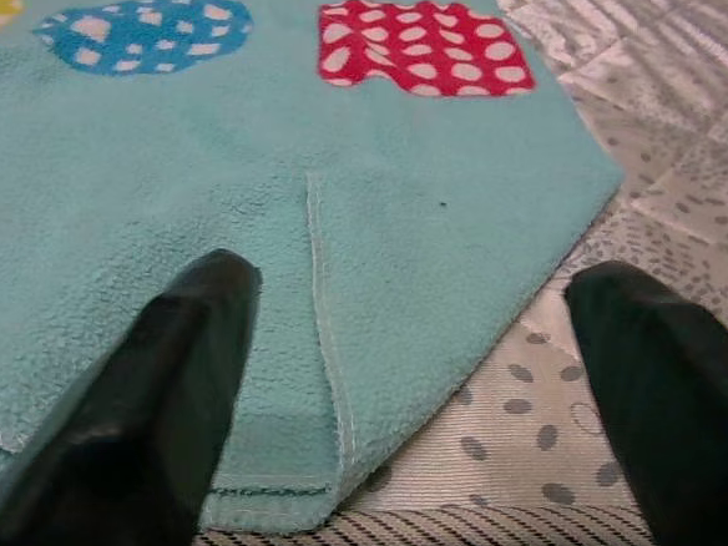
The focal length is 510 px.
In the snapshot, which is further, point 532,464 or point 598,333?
point 532,464

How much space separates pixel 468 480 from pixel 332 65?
0.242 meters

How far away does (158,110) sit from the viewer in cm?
24.8

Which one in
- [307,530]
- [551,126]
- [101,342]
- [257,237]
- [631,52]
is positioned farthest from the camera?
[631,52]

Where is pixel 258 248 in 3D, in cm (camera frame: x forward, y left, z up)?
(18.1, 3.8, 0.9)

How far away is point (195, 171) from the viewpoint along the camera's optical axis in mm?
212

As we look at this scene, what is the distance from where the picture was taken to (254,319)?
103 mm

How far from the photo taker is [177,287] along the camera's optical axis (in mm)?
82

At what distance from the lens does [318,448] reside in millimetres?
133

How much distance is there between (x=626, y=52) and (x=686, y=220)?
0.677 feet

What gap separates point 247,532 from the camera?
0.123m

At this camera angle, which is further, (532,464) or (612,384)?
(532,464)

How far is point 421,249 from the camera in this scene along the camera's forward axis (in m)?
0.185

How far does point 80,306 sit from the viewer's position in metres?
0.159

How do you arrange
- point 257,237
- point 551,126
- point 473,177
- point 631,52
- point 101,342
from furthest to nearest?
1. point 631,52
2. point 551,126
3. point 473,177
4. point 257,237
5. point 101,342

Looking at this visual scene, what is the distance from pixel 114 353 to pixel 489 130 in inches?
8.72

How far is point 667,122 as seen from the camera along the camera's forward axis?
0.289m

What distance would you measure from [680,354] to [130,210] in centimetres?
18.6

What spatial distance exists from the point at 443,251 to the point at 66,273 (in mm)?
130

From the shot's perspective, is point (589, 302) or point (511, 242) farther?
point (511, 242)

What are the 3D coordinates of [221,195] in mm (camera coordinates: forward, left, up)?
(201, 57, 32)

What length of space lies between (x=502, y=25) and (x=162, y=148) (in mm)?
264

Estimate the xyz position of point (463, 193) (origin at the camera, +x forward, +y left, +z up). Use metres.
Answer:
(0.207, -0.042, 0.033)
